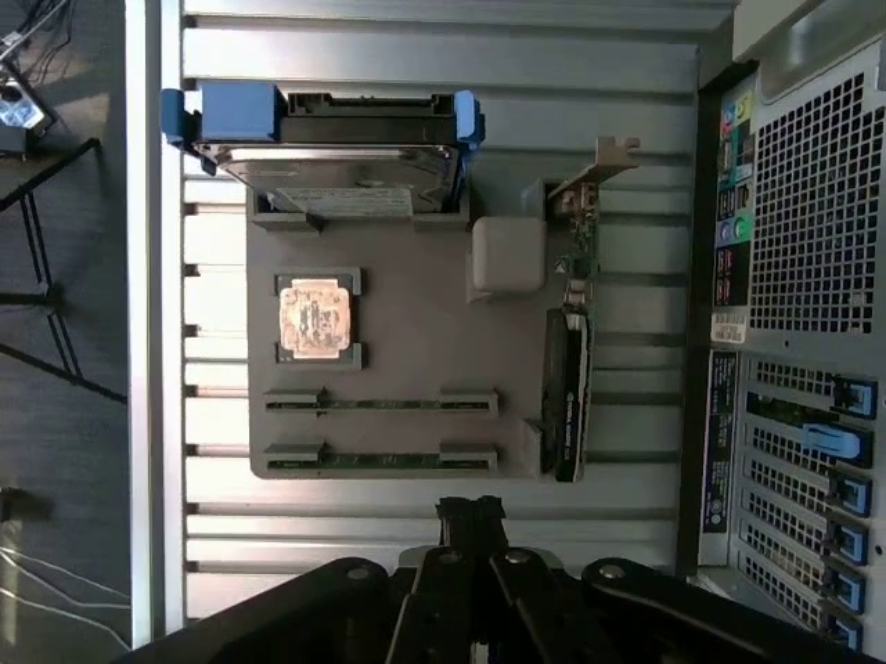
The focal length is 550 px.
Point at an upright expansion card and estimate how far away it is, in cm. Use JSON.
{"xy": [568, 375], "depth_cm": 28.1}
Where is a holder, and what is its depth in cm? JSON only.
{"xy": [355, 356], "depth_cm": 34.0}
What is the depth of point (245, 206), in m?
0.348
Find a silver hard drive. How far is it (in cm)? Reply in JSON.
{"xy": [334, 166], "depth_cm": 21.5}
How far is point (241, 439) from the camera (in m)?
0.360
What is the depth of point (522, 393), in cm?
35.2
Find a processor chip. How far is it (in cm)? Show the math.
Position in the image: (320, 318)
Opposite edges: (314, 277), (317, 360)
Apparent size = sqrt((317 - 314)^2 + (360 - 277)^2) = 83 px
Physical size ≈ 5.1 cm
Depth = focal length * physical size / apparent size = 550 * 5.1 / 83 = 33.8 cm
